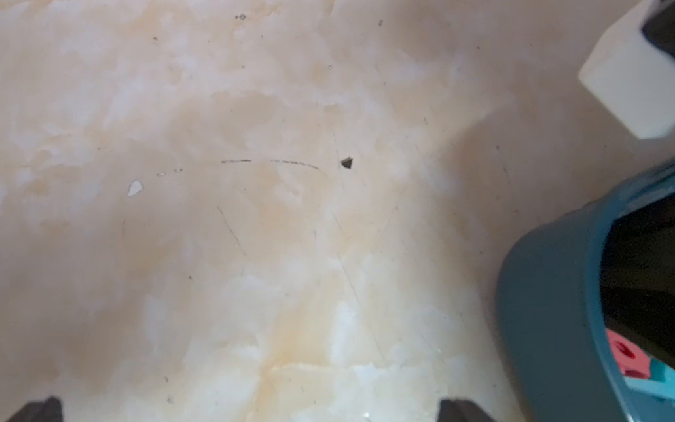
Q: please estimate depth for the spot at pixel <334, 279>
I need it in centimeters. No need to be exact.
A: 21 cm
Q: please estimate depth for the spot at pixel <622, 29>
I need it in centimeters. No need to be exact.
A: 15 cm
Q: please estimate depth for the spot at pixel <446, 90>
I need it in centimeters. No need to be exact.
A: 25 cm
